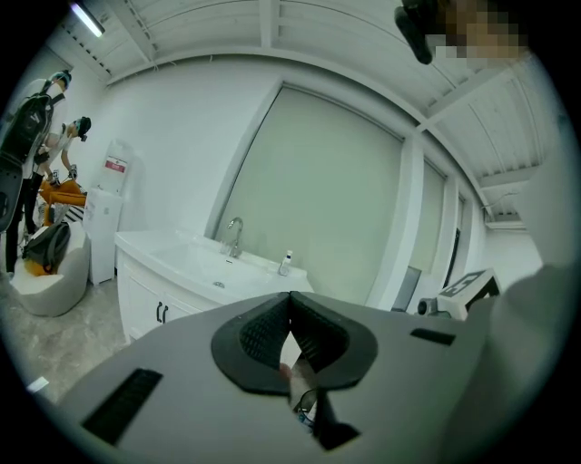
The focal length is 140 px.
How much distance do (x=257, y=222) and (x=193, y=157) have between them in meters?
0.72

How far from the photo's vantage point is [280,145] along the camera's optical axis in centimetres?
106.2

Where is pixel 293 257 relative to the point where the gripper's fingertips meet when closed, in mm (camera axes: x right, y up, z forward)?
(30, -172, 971)

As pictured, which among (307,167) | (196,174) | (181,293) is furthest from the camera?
(307,167)

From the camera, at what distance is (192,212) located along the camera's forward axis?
86.1cm

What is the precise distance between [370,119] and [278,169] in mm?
1243

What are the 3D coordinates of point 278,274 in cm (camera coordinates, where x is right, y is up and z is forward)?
(-6.8, -28.2, 84.1)

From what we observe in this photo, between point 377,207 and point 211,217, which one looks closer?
point 211,217

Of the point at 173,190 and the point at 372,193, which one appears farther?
the point at 372,193

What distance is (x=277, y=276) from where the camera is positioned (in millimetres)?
803

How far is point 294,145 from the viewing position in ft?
3.52

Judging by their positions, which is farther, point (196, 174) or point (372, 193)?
point (372, 193)

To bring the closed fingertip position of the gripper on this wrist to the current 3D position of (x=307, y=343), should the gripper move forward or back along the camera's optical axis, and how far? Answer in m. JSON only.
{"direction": "back", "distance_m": 0.035}

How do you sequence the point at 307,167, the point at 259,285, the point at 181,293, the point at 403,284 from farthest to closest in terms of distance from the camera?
1. the point at 403,284
2. the point at 307,167
3. the point at 259,285
4. the point at 181,293

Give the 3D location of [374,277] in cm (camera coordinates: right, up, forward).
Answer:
(83.8, -47.2, 117.4)

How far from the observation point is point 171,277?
39.5 cm

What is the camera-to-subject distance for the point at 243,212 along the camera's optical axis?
1.04 metres

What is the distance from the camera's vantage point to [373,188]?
3.788ft

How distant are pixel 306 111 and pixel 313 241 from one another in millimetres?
1259

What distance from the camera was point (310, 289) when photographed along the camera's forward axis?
711 mm

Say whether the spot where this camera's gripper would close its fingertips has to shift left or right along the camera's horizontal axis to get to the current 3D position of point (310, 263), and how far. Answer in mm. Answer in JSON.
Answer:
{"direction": "right", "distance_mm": 173}

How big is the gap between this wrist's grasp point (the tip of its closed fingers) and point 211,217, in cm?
97.7

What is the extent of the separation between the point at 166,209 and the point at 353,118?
1949mm

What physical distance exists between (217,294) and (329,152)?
1.30 m

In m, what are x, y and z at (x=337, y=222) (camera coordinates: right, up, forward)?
(0.408, 0.062, 1.116)

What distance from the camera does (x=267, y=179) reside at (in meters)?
1.05

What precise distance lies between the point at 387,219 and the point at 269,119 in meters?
1.48
